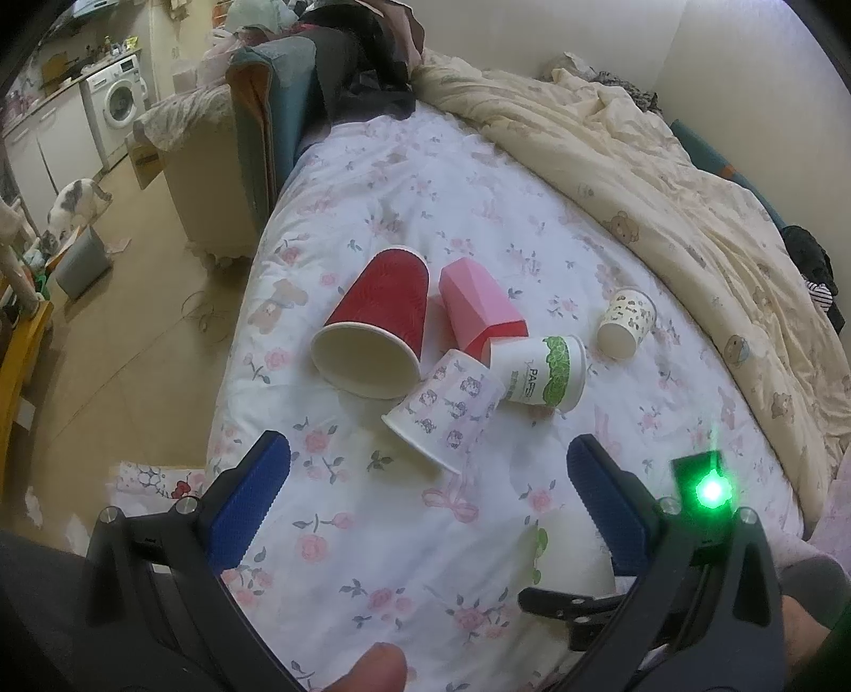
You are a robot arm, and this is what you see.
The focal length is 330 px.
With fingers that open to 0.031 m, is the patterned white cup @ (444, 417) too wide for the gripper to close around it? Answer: Yep.
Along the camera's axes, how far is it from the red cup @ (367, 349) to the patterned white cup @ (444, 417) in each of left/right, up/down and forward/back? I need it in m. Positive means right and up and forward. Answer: 0.054, -0.043, -0.023
